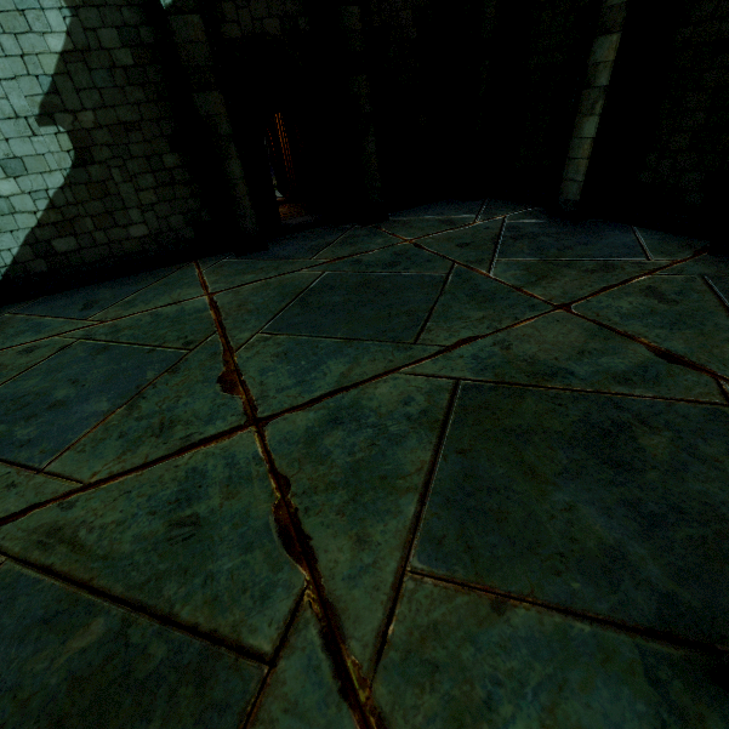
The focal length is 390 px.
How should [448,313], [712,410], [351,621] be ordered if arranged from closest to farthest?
[351,621], [712,410], [448,313]

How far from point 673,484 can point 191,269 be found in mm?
8739

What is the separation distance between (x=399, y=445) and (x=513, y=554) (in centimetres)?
127

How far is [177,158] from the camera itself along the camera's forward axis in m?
8.25

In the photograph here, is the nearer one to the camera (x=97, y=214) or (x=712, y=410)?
(x=712, y=410)

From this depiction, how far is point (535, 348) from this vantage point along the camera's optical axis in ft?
15.1

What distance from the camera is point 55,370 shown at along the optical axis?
541 cm

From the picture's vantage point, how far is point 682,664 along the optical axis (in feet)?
6.83

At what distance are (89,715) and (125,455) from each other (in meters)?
2.16

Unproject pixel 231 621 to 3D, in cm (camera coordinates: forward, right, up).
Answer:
(249, -85, -164)

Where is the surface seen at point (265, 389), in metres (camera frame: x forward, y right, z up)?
(4.52, -1.16, -0.29)

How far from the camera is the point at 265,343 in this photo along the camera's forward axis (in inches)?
212

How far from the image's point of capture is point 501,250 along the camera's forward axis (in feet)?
24.1

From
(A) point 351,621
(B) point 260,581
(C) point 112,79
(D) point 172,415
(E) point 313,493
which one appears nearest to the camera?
(A) point 351,621

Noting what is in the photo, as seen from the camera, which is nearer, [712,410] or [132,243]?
[712,410]

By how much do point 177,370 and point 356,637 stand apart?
3.94 m

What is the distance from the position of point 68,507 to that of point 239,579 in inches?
73.4

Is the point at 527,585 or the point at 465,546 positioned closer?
the point at 527,585

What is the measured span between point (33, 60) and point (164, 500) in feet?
27.8

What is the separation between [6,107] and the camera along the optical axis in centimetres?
689

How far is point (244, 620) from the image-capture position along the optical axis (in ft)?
8.16

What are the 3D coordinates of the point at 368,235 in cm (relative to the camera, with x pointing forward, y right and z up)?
(906, 8, 302)

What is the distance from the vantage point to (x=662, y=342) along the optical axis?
4.42 m
